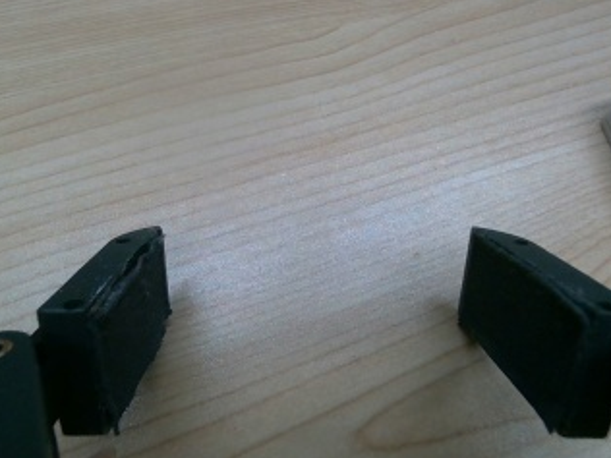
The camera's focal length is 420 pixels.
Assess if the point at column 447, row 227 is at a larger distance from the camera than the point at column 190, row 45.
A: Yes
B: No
B
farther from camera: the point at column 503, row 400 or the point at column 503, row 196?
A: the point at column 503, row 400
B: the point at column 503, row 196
B
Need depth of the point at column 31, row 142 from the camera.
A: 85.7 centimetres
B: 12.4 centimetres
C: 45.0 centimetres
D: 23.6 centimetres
B
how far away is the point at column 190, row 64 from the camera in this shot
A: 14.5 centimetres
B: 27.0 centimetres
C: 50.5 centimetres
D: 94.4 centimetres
A
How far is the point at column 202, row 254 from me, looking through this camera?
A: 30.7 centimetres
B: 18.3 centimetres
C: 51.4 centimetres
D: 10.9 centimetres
D
